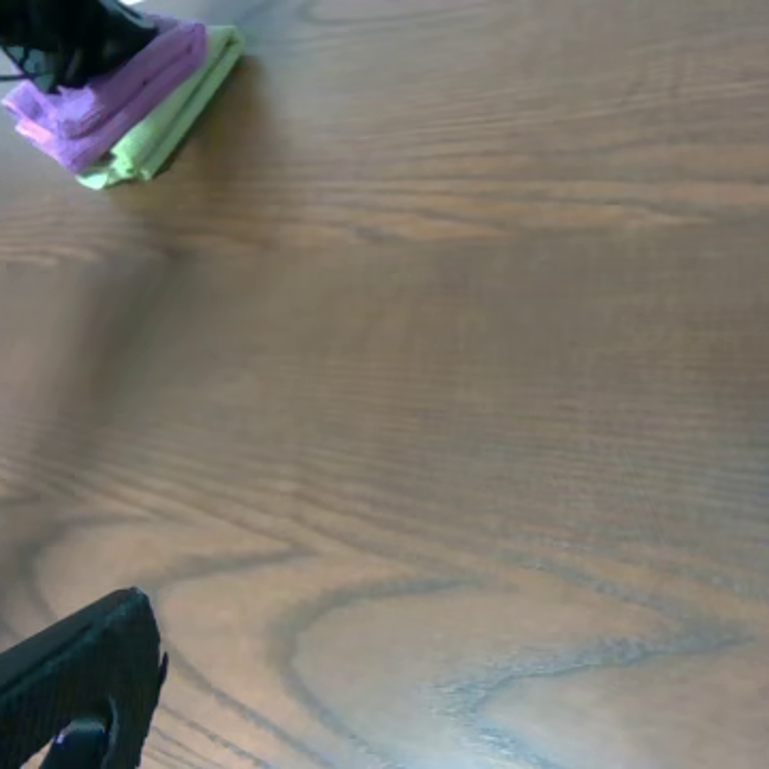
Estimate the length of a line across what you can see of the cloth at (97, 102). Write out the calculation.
True size ≈ 15.4 cm
Edges: (28, 139), (204, 46)
Size in the image = √((204 − 28)² + (139 − 46)²) = 199 px
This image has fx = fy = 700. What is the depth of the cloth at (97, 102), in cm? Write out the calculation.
Distance from the camera = focal length × true size ÷ size in the image = 700 × 15.4 ÷ 199 = 54.2 cm
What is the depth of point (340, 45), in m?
0.52
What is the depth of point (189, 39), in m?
0.54
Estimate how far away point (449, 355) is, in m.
0.35
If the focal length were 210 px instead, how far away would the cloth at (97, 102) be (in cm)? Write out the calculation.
Distance from the camera = focal length × true size ÷ size in the image = 210 × 15.4 ÷ 199 = 16.3 cm
